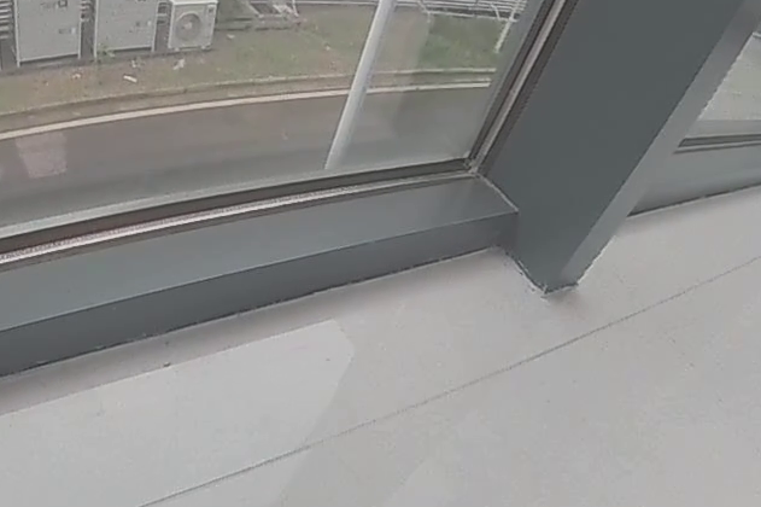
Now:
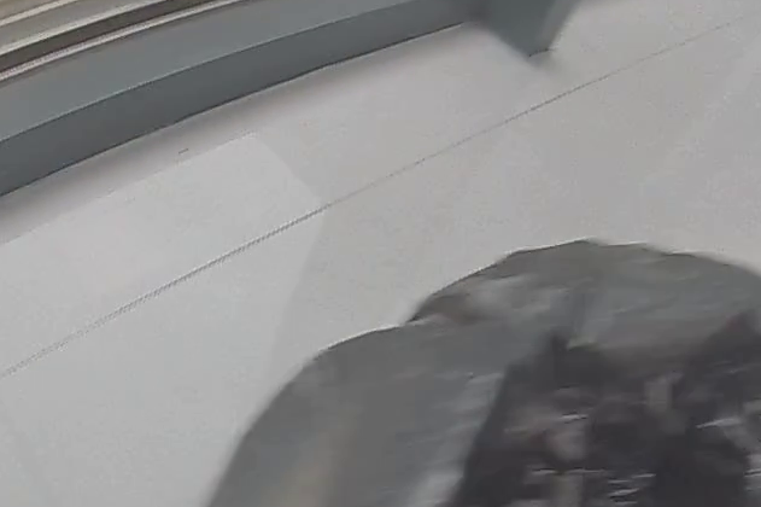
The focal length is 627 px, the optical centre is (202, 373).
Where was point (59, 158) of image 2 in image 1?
[43, 354]
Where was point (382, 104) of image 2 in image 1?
[386, 335]
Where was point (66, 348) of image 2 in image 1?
out of view
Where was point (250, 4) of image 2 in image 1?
[268, 214]
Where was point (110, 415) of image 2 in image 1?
out of view
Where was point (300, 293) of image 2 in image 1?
out of view
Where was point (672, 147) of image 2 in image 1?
[685, 401]
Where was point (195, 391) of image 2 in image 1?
out of view
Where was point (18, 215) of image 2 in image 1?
out of view
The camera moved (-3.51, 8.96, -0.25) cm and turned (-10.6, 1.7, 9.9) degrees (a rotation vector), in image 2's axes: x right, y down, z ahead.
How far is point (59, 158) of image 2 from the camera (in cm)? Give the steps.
In image 1: (43, 354)
Lens distortion: too large to triangulate
Depth by eye ≈ 47.9 cm
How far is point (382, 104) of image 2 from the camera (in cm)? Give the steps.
In image 1: (386, 335)
Lens distortion: too large to triangulate
Depth by eye ≈ 55.9 cm
